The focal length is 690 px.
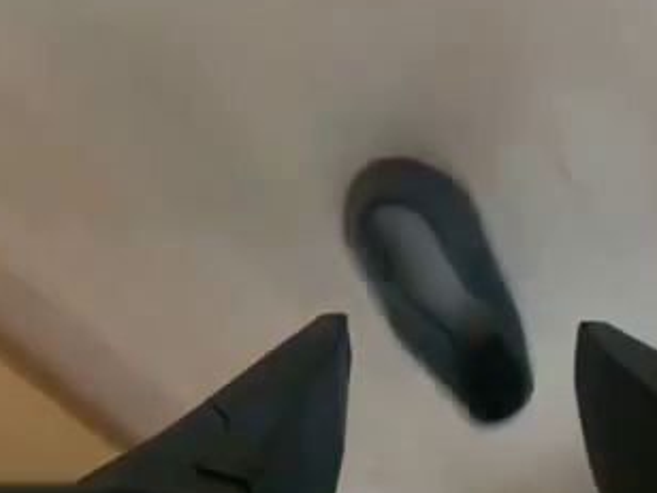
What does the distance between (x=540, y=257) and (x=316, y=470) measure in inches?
2.94

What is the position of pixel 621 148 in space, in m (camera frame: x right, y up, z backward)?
(0.055, 0.018, -0.124)

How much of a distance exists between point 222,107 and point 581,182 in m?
0.067

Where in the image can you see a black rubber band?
[436, 291]

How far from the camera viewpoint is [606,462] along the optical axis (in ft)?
0.298

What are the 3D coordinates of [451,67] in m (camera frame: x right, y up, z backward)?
(0.021, 0.030, -0.116)

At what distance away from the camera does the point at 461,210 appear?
0.129 meters

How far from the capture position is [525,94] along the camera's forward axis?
11.8 centimetres

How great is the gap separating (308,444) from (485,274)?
68mm

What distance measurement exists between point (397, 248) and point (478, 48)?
38mm

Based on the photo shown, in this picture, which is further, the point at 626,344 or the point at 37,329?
the point at 37,329

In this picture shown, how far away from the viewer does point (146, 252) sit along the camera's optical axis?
13.5 centimetres

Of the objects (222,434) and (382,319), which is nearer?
(222,434)

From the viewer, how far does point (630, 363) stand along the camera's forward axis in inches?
3.30

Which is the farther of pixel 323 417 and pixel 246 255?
pixel 246 255

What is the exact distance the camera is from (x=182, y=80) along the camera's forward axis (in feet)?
0.384

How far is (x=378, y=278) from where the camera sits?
0.130 m

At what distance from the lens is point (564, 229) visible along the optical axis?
5.26 inches
